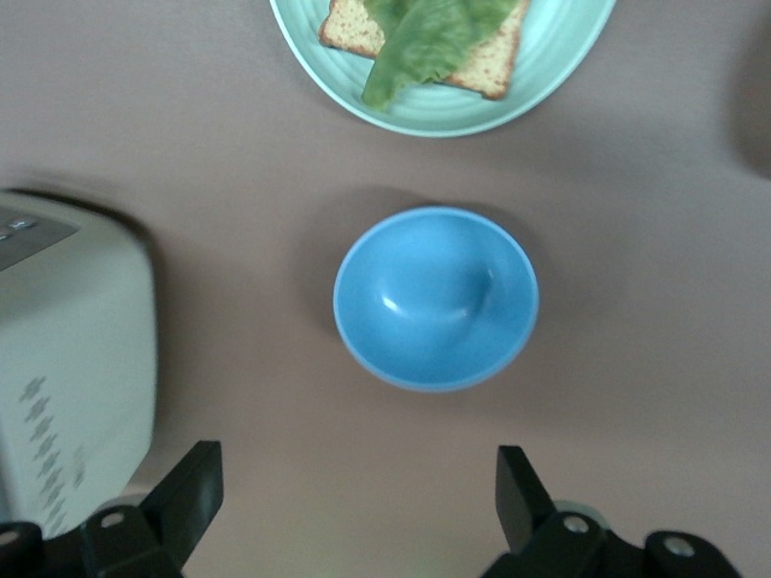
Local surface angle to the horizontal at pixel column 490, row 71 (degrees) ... 1
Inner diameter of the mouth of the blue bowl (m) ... 0.125
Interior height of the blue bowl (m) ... 0.051
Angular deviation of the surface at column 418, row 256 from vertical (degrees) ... 79
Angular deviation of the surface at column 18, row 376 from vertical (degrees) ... 0
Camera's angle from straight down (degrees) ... 25
